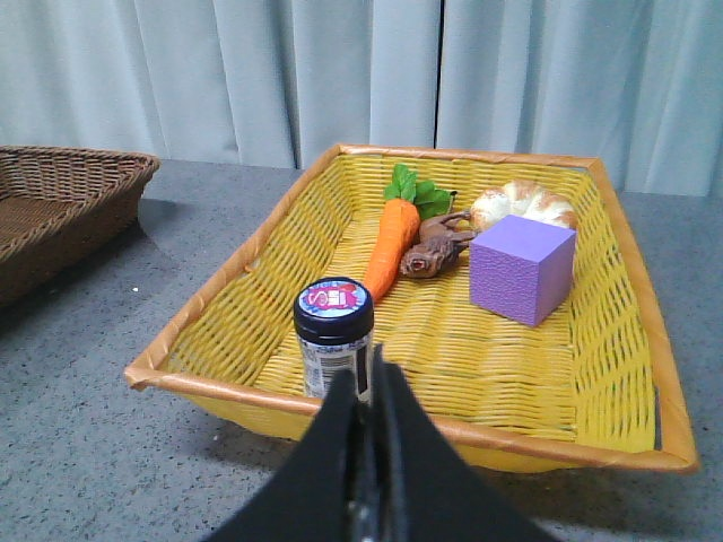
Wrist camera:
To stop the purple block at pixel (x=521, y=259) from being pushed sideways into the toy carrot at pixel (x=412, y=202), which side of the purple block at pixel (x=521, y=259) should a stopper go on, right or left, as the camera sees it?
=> left
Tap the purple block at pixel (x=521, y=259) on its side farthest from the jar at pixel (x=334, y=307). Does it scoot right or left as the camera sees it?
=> left
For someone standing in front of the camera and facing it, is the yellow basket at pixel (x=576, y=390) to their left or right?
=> left
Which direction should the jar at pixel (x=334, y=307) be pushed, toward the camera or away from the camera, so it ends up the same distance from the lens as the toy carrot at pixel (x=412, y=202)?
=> away from the camera
